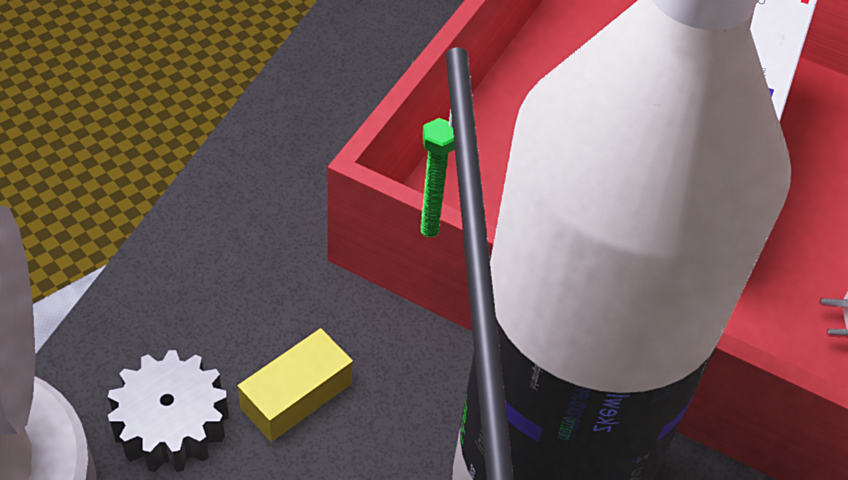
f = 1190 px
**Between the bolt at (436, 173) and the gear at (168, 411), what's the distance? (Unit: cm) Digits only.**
29.9

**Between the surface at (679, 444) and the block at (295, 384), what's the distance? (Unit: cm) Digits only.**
18.8

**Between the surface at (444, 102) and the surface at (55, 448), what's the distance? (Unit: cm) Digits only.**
28.4

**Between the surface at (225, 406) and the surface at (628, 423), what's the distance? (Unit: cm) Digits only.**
21.2

